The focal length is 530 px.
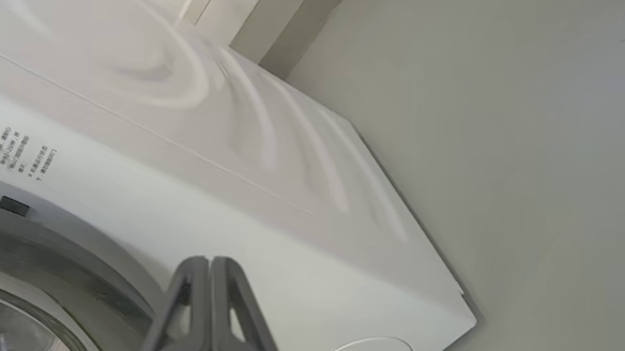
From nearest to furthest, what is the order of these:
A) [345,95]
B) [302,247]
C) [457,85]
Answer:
[302,247]
[457,85]
[345,95]

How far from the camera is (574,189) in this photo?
1.785 ft

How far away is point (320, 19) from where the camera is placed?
1.05m

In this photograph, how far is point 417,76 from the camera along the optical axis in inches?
31.37

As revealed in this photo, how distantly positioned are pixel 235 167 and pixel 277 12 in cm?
71.2

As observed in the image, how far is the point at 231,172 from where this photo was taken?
419 millimetres

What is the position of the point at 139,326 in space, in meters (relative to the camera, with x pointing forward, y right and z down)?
(0.359, -0.123, 0.110)

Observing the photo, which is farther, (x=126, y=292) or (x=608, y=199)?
(x=608, y=199)

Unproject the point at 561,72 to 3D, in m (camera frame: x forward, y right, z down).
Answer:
(0.613, 0.255, -0.108)

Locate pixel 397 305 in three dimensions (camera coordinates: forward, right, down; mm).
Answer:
(491, 74, 116)

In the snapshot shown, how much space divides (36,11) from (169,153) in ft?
0.59

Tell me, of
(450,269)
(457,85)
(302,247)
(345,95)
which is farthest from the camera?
(345,95)

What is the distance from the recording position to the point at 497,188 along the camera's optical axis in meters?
0.61

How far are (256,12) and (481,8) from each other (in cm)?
52.1

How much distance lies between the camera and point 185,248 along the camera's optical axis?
15.43 inches

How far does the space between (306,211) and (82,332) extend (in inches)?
8.23

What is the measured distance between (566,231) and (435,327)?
14.7 cm

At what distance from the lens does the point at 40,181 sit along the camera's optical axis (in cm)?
32.8

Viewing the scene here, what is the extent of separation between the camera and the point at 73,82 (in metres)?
0.36

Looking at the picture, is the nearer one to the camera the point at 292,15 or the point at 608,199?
the point at 608,199

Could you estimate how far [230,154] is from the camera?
1.449 ft

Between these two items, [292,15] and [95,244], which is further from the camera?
[292,15]

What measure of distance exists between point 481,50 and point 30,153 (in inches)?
22.95
